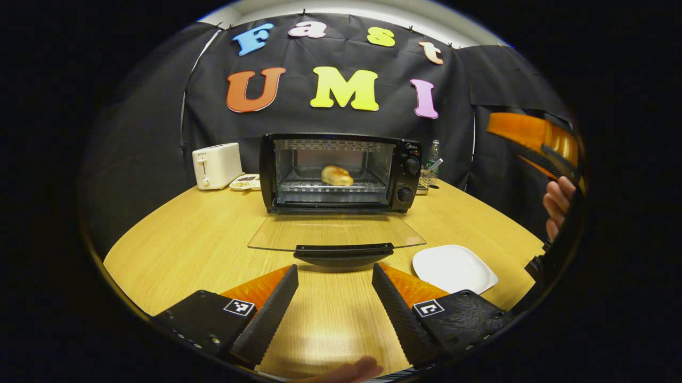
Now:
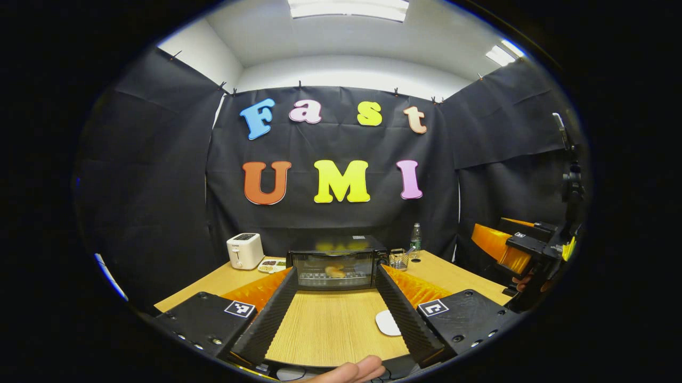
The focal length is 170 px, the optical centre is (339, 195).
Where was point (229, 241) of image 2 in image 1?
[195, 151]
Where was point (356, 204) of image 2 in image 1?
[361, 112]
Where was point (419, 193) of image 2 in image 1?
[434, 114]
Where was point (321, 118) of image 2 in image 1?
[326, 34]
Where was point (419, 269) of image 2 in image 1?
[438, 196]
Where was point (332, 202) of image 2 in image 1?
[332, 108]
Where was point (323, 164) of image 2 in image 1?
[324, 70]
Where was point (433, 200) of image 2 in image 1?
[448, 128]
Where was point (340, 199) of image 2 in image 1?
[342, 104]
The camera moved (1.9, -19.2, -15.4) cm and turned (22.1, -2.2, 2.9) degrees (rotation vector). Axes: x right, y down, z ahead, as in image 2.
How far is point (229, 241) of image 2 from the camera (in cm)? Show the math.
Same point in image 1: (195, 151)
Lens distortion: too large to triangulate
Estimated depth ≈ 57.1 cm
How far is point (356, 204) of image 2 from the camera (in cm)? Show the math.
Same point in image 1: (361, 112)
Lens distortion: too large to triangulate
Estimated depth ≈ 95.8 cm
